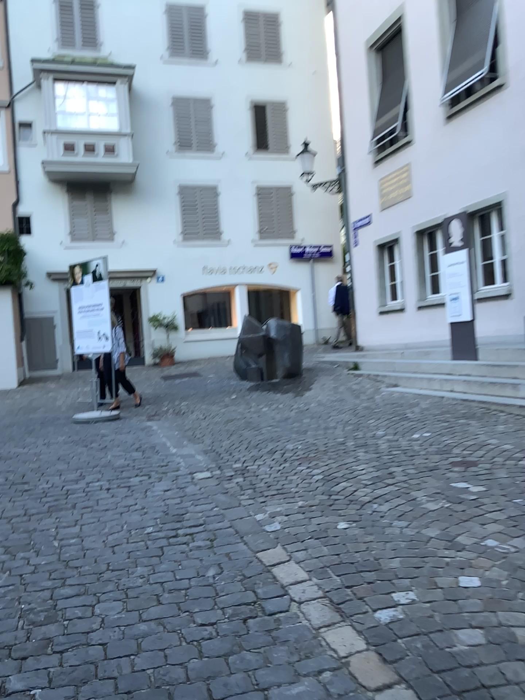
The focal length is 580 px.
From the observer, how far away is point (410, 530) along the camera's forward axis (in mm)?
3207

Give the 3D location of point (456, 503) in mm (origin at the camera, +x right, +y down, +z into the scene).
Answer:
(1189, 979, 3539)

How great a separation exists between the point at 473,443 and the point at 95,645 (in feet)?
11.5

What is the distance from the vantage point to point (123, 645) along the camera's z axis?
7.52ft

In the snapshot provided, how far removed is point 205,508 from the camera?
3.84 m

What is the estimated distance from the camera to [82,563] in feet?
10.1

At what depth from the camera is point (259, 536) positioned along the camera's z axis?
10.9ft

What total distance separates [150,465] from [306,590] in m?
2.61

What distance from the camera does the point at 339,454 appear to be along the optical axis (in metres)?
4.91

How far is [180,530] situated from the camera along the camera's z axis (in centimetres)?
348

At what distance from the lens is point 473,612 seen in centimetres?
236

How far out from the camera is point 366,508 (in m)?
3.60

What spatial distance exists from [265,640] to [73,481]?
2.80 metres

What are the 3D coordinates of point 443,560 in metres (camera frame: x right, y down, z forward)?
(0.88, 1.06, 2.82)

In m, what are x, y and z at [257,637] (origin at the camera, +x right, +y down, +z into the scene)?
(-0.02, 1.17, 2.31)
